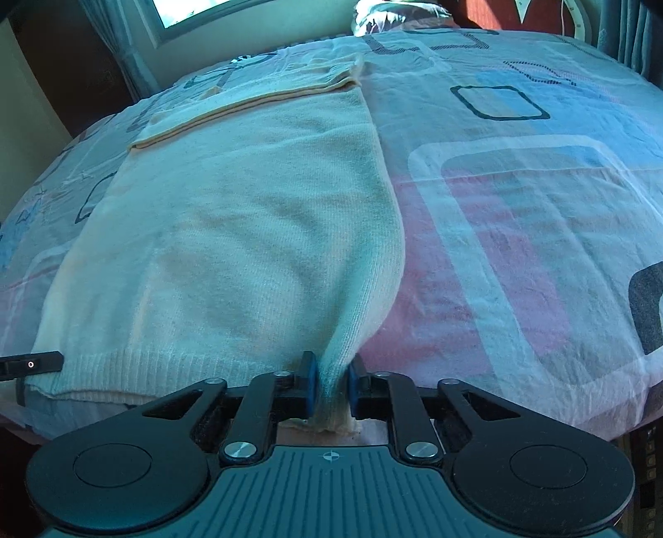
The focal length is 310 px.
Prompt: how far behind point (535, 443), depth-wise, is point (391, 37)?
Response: Point (391, 37) is farther by 46.4 cm.

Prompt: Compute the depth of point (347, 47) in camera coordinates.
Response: That's 50.2 cm.

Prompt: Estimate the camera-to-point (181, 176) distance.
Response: 30.3 cm.

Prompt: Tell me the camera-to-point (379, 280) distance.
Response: It's 16.6 cm away.

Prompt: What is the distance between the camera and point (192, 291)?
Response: The depth is 19.9 cm.

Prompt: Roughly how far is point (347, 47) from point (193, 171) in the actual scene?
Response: I'd say 45.9 cm.

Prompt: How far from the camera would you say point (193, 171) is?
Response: 30.1 cm, roughly.

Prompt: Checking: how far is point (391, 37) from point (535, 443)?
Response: It comes to 75.5 cm.

